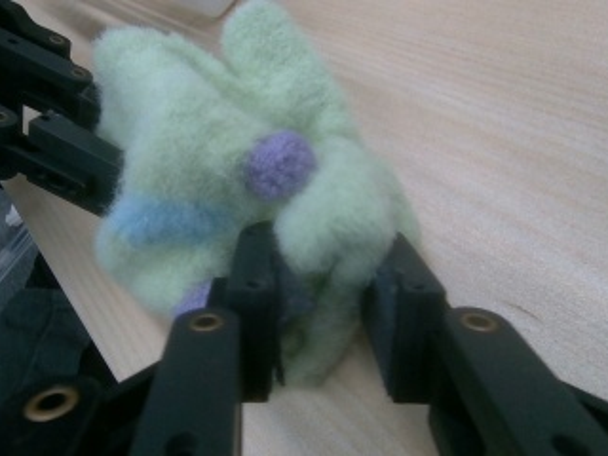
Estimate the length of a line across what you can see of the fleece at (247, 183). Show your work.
Actual size ≈ 7.0 cm
Edge pixels: (107, 270), (351, 120)
Apparent size = sqrt((351 - 107)^2 + (270 - 120)^2) = 286 px
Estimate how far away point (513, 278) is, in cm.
10.3
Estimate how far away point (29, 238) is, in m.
1.232
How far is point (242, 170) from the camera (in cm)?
9.0
